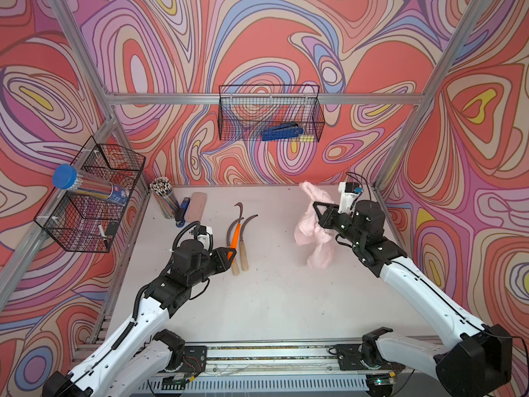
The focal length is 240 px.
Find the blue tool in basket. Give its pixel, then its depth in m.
(293, 130), 0.875 m
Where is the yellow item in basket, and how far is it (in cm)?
(304, 139), 86.0 cm
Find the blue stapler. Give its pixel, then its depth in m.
(185, 201), 1.117 m
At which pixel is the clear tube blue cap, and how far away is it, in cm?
(65, 176), 63.5 cm
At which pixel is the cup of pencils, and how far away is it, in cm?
(161, 188), 96.6 cm
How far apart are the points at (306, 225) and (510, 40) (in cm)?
70.6
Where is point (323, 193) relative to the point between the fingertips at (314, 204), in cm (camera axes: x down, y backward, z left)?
-3.5, 1.6, -2.4
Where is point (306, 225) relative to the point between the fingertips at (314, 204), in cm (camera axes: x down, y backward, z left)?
6.4, 3.0, 3.1
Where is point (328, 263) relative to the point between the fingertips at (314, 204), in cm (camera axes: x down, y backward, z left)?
19.2, -3.1, -5.4
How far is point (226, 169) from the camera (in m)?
1.197
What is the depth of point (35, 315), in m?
0.637
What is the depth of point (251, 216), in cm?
110.6
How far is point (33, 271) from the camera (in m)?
0.624
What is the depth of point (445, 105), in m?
0.832
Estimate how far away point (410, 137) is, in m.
1.016
